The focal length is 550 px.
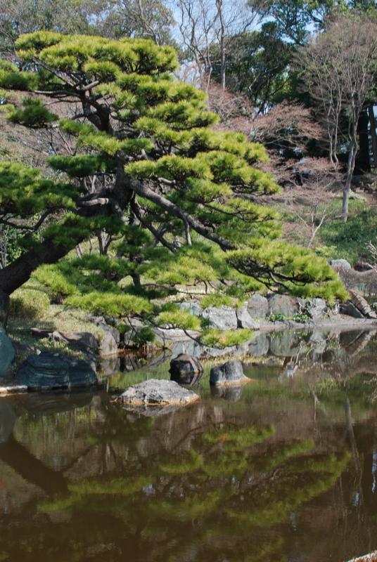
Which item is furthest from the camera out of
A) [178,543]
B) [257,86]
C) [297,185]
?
[257,86]

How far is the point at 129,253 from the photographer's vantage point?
21.5ft

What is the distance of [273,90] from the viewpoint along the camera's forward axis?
2822 centimetres

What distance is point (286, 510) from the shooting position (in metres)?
3.93

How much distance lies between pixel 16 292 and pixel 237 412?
657cm

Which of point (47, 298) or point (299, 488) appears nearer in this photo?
point (299, 488)

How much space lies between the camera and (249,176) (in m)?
5.70

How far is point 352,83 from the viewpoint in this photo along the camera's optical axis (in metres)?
21.4

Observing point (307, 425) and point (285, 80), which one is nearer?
point (307, 425)

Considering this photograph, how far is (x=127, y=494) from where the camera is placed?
422 cm

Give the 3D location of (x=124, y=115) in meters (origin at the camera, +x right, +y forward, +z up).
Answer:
(-0.76, 6.48, 1.95)

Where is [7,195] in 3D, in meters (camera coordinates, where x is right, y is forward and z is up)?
(-2.13, 6.49, 1.01)

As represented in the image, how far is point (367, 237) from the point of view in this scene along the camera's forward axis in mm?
21828

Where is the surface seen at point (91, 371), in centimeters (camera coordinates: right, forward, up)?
(-141, 802, -132)

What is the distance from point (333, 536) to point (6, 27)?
69.4 ft

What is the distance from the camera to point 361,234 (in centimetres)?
2214

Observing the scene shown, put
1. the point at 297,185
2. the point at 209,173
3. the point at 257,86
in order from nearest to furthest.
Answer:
the point at 209,173 → the point at 297,185 → the point at 257,86

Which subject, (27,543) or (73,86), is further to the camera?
(73,86)

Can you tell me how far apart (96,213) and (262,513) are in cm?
457

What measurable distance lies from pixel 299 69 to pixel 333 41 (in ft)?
9.90

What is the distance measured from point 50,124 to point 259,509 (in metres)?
5.04

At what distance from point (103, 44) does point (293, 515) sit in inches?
196

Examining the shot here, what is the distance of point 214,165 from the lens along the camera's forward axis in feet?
18.6
